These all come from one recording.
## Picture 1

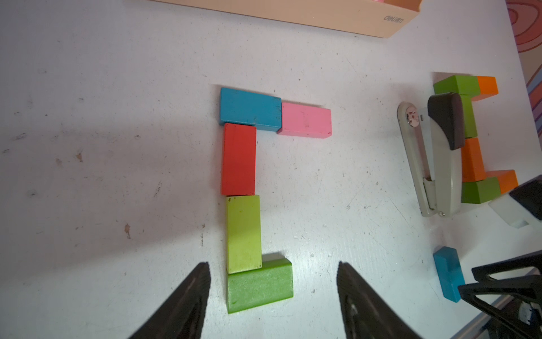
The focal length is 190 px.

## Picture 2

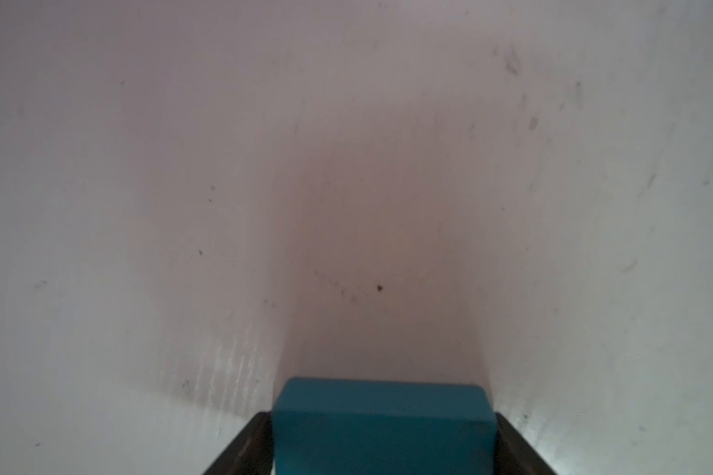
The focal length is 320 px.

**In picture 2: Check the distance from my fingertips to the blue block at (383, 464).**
13 mm

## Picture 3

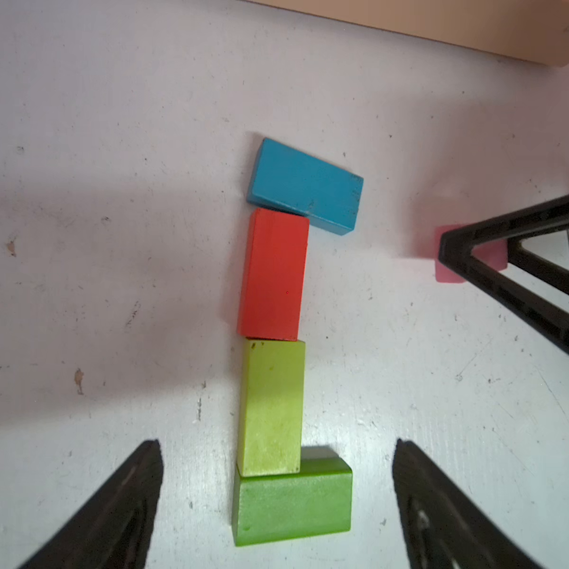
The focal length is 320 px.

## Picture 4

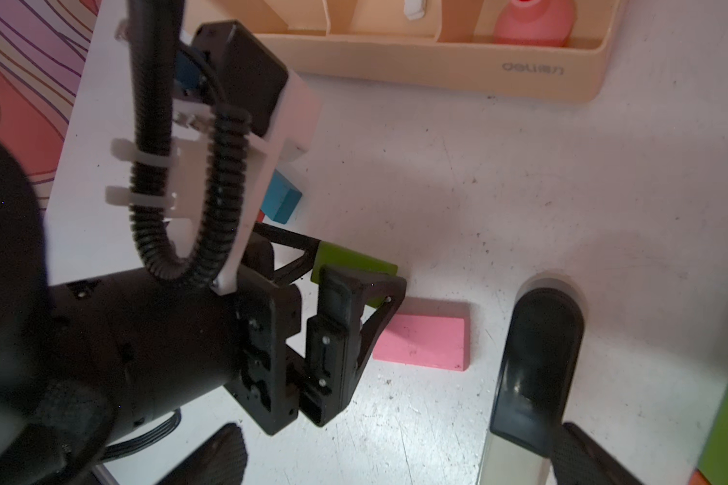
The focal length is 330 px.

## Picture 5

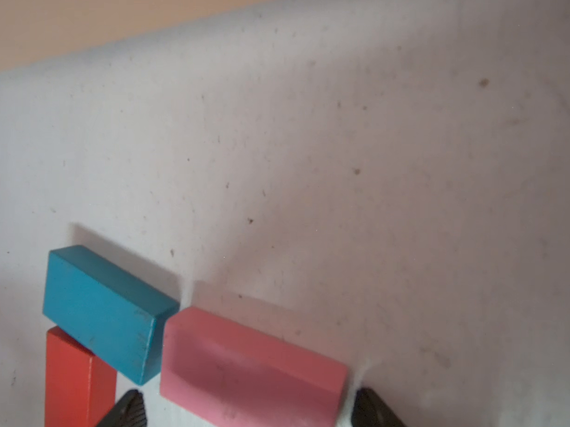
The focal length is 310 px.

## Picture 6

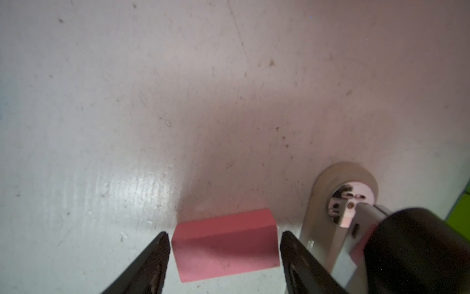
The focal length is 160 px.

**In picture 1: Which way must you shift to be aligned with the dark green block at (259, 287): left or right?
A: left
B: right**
A

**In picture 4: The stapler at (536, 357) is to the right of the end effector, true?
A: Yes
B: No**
A

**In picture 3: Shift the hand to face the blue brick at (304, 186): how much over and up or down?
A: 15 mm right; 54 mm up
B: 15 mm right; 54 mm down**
A

